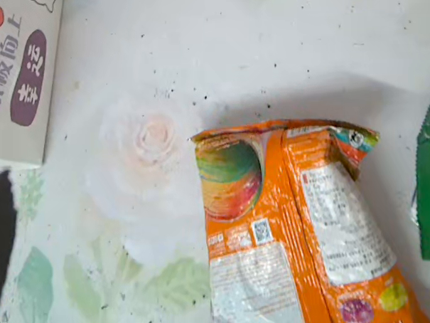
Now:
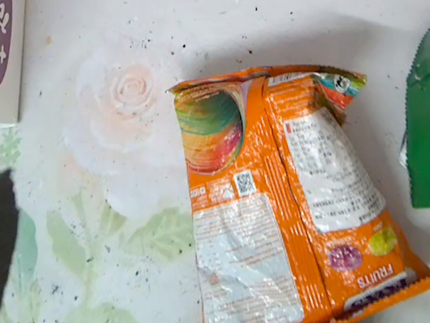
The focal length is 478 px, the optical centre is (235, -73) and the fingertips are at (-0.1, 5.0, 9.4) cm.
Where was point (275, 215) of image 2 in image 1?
[290, 265]
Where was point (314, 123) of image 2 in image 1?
[329, 174]
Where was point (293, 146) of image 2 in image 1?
[309, 197]
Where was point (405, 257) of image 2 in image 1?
[415, 315]
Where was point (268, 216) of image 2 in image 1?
[283, 266]
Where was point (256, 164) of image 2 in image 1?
[274, 213]
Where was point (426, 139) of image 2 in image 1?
out of view
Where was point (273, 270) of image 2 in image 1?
[286, 321]
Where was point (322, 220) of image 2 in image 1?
[335, 272]
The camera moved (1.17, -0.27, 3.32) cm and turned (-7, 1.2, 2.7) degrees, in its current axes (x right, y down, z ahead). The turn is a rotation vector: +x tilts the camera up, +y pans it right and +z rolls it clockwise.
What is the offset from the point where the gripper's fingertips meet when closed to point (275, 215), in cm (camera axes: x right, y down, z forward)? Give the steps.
Match in image 1: (290, 265)
Lens distortion: small, but non-square pixels can throw off triangulation
Depth ≈ 27.3 cm
Right of the camera ≈ 2.3 cm
Down from the camera ≈ 15.3 cm
Offset = (right, down, depth) - fingertips = (2.3, 15.3, 27.3) - (-0.1, 5.0, 9.4) = (2.4, 10.3, 17.9) cm
If I closed now, would that point be between the fingertips? no
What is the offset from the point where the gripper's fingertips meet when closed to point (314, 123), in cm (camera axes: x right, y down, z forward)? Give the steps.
Match in image 1: (329, 174)
Lens distortion: small, but non-square pixels can throw off triangulation
Depth ≈ 26.7 cm
Right of the camera ≈ 4.4 cm
Down from the camera ≈ 10.2 cm
Offset = (right, down, depth) - fingertips = (4.4, 10.2, 26.7) - (-0.1, 5.0, 9.4) = (4.5, 5.2, 17.3) cm
If I closed now, would that point be between the fingertips? no
